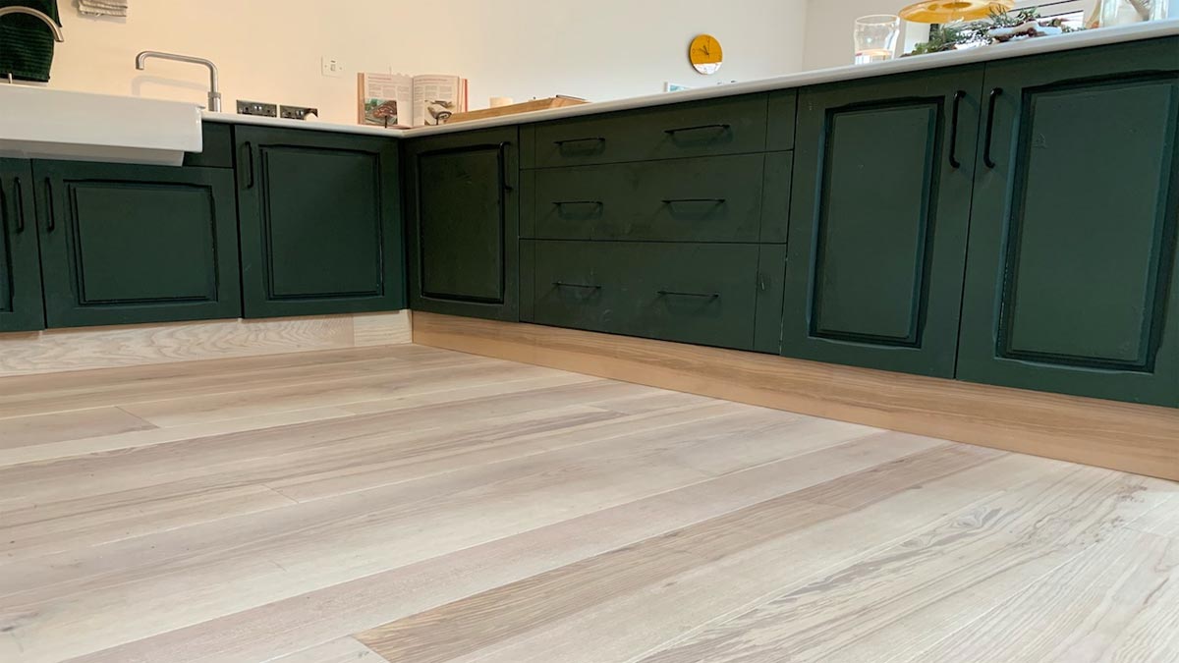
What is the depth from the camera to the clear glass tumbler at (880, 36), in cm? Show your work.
Opposite edges: (876, 14), (876, 62)
Real size across the view: about 12.3 cm
Size in pixels = 62 - 14 = 48 px
Focal length: about 730 px
Distance from the camera = focal length * real size / size in pixels = 730 * 12.3 / 48 = 187.1 cm
